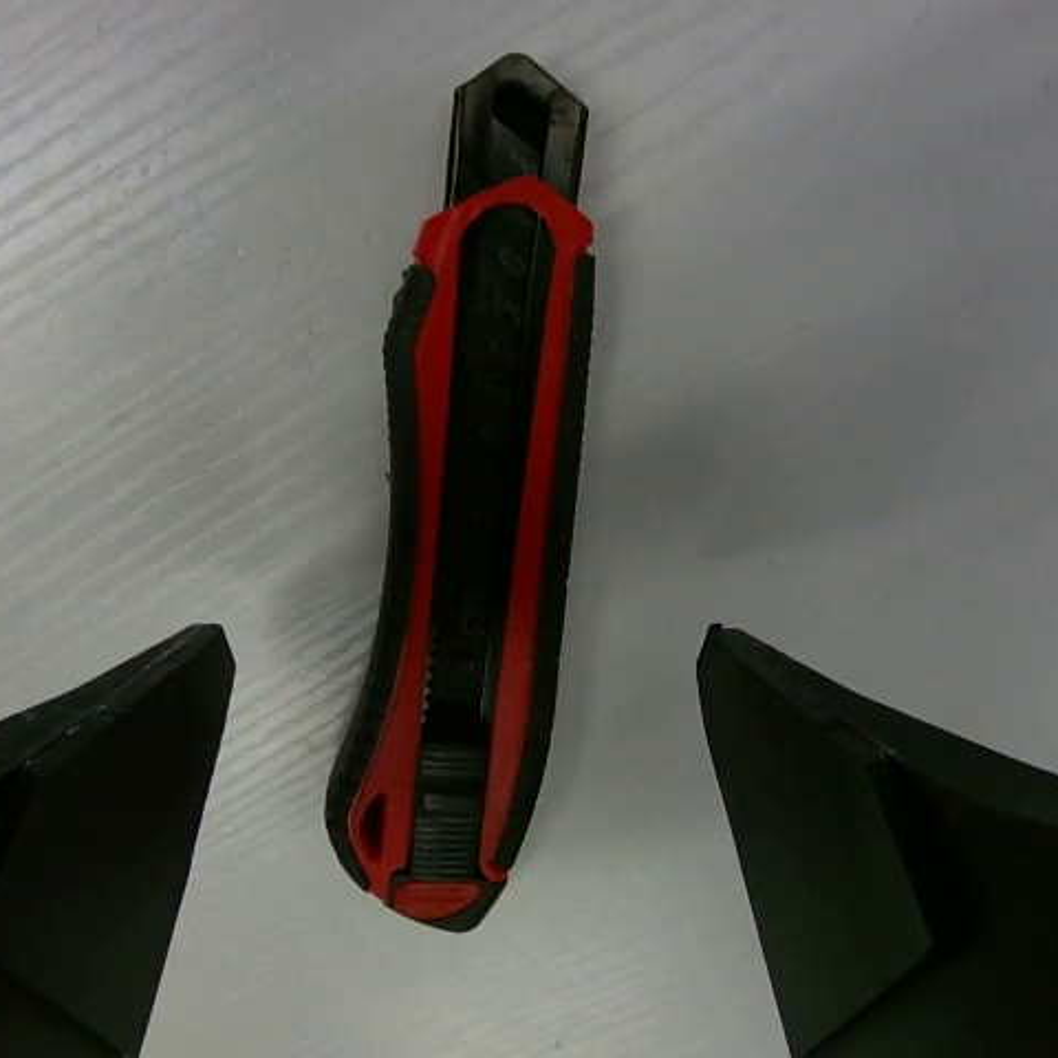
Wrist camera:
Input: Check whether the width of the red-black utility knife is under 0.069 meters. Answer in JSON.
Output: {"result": true}
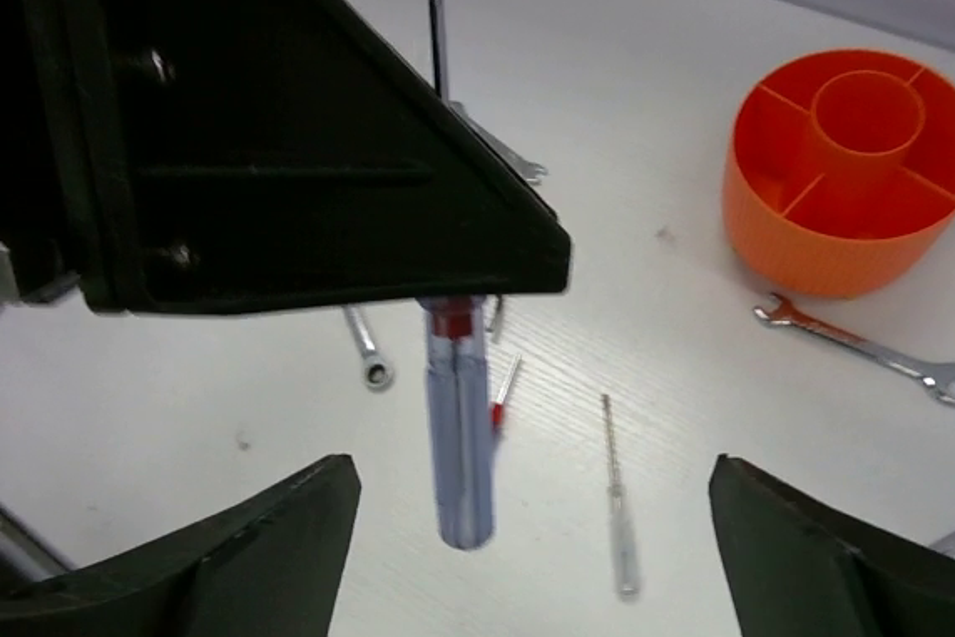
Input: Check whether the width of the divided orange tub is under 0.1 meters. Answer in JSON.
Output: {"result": false}
